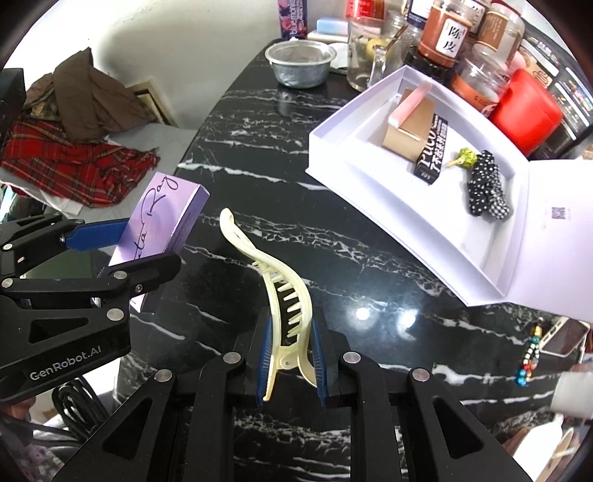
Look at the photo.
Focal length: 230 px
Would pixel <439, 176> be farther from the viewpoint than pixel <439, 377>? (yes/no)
Yes

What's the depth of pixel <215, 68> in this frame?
About 45.3 centimeters

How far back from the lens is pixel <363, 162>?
About 22.4 centimeters

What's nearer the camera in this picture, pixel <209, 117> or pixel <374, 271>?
Pixel <374, 271>

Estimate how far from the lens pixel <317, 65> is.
About 21.9 centimeters

